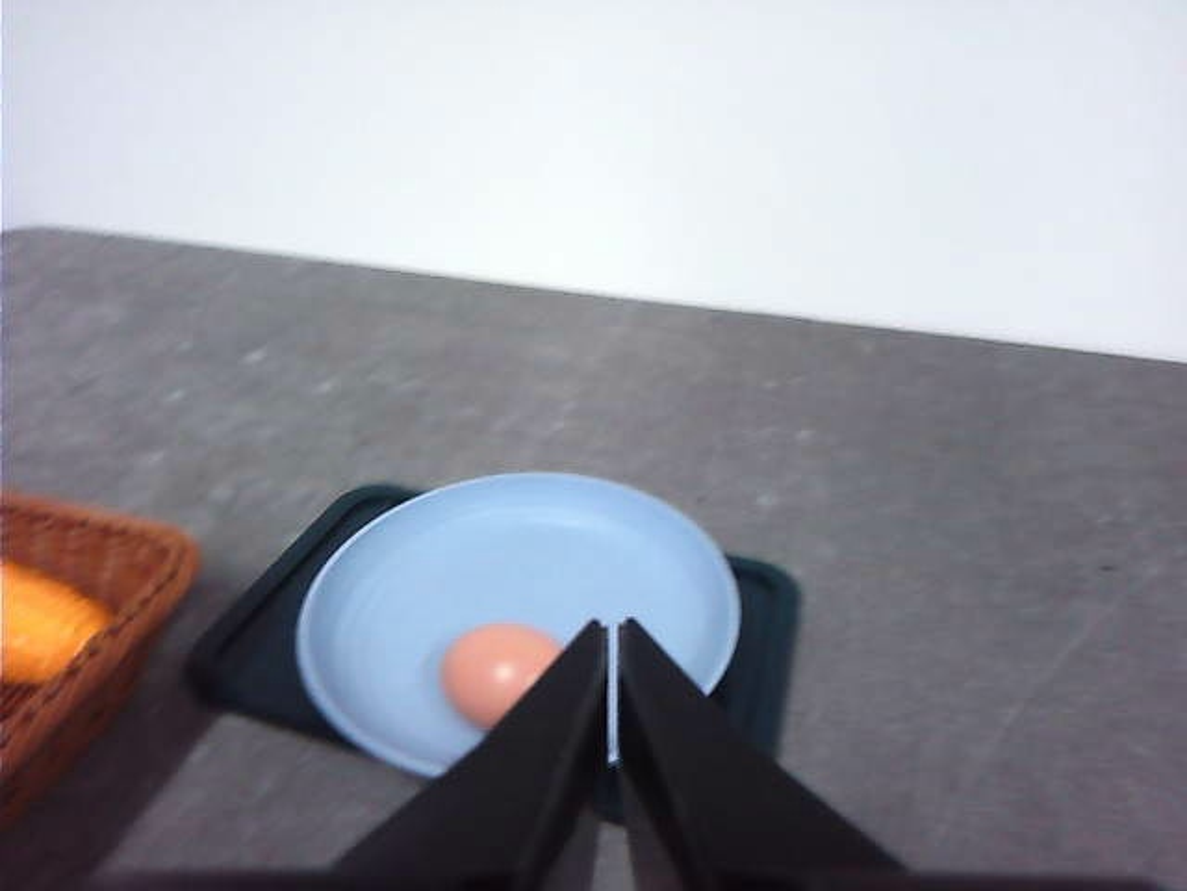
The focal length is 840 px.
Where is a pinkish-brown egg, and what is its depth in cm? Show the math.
Position in the image: (496, 659)
Edge pixels: (454, 705), (527, 626)
Size in pixels = sqrt((527 - 454)^2 + (705 - 626)^2) = 108 px
True size: about 4.4 cm
Depth = focal length * true size / size in pixels = 840 * 4.4 / 108 = 34.2 cm
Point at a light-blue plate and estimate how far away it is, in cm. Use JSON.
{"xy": [549, 552], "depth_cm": 44.8}
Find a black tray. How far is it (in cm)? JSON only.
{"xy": [242, 667], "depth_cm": 38.7}
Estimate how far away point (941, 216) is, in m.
0.673
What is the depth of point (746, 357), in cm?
67.6
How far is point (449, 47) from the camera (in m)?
0.693
